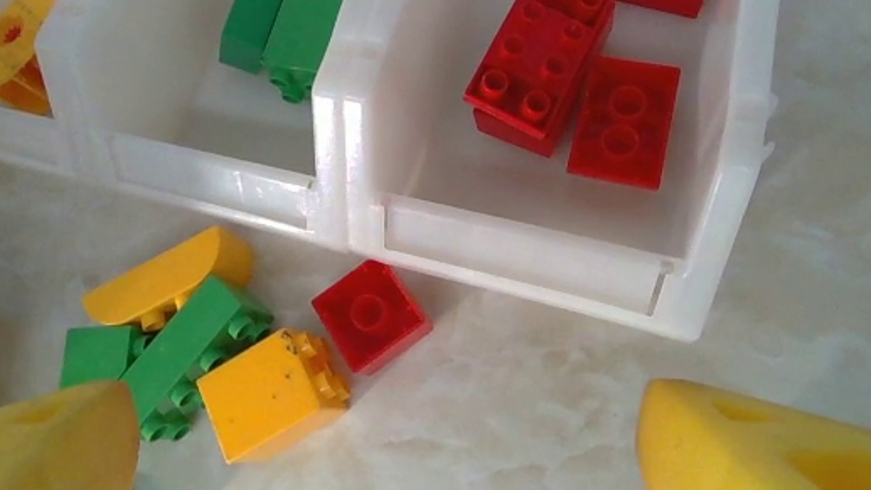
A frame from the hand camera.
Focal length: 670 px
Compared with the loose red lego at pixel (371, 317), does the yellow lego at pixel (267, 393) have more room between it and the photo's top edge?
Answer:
Yes
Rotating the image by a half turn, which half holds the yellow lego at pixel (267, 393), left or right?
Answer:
Right
